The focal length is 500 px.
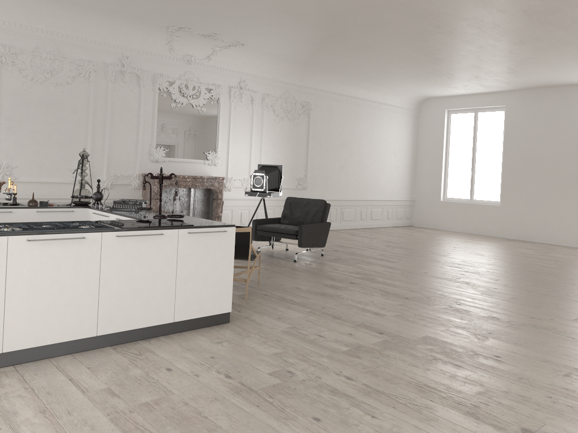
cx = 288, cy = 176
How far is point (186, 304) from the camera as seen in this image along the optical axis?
4.17 meters

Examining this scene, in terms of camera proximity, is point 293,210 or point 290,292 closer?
point 290,292

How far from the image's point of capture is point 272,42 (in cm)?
932

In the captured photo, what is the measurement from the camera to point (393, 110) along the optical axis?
14127 mm

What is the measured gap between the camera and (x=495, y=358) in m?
3.92

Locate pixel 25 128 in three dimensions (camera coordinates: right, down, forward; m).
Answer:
(-4.13, -0.76, 7.82)

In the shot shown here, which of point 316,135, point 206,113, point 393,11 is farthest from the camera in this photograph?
point 316,135

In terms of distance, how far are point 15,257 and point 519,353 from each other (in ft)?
12.7

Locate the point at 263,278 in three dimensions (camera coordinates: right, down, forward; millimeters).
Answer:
(-331, 1317, 6424)

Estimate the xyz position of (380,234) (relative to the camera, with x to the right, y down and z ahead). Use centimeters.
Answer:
(226, 142, 1229)

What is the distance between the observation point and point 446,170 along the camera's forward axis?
14388 millimetres

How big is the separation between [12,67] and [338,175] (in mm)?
7645

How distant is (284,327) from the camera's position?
442cm

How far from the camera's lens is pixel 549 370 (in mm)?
3715

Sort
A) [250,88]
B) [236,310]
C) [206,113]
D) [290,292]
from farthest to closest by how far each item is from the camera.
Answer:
[250,88] > [206,113] > [290,292] > [236,310]

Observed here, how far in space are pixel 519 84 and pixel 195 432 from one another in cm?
1177

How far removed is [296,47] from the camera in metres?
9.60

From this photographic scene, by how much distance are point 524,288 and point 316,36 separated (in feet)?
17.2

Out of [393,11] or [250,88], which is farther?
[250,88]

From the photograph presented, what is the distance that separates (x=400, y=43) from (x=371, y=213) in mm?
5807

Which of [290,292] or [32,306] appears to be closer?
[32,306]

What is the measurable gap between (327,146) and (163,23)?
5310mm

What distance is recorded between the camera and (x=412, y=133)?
1483 cm
